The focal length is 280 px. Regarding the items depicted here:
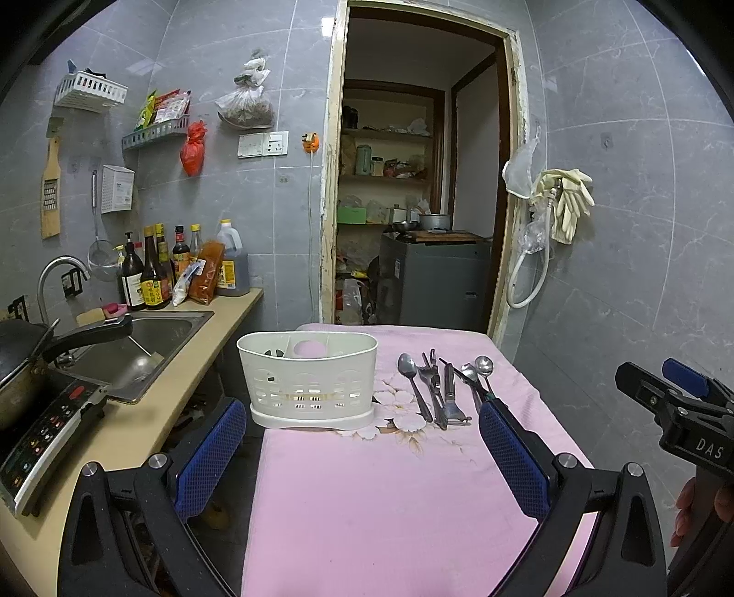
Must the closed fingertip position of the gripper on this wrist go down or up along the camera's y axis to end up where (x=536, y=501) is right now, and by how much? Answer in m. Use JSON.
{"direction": "down", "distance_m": 0.017}

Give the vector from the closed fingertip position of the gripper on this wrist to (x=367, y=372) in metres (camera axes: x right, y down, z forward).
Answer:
(0.006, 0.033, 0.234)

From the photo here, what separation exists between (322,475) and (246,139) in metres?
0.948

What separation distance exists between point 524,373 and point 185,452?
4.170ft

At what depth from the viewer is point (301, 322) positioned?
3.324 ft

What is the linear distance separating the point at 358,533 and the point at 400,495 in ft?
0.236

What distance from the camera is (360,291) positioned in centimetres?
195.8

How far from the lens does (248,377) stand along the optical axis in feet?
1.161

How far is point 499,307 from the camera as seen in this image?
3.550 ft

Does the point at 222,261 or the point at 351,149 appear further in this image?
the point at 351,149

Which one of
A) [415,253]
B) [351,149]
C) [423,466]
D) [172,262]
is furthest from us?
[351,149]

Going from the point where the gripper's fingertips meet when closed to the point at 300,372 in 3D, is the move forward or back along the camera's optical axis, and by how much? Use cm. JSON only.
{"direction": "forward", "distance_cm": 20.6}

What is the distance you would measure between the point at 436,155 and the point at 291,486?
2254mm

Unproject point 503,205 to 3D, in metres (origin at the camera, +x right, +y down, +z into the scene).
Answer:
(0.571, -0.463, 0.974)

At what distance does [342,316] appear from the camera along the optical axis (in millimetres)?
1928

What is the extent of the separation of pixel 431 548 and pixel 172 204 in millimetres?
1144

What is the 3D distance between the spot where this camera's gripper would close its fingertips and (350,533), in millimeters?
217

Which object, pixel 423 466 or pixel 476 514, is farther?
pixel 423 466

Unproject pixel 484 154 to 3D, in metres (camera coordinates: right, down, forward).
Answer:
(0.719, -0.982, 1.346)

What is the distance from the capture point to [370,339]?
0.379m

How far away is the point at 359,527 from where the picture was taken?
0.244 m

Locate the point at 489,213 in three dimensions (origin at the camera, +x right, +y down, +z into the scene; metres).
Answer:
(0.711, -0.597, 1.391)

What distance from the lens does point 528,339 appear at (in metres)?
1.049

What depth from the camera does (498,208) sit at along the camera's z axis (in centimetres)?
102.2

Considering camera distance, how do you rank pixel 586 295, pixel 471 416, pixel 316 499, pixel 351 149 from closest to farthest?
1. pixel 316 499
2. pixel 471 416
3. pixel 586 295
4. pixel 351 149

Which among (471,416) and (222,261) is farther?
(222,261)

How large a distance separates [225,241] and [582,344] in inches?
47.75
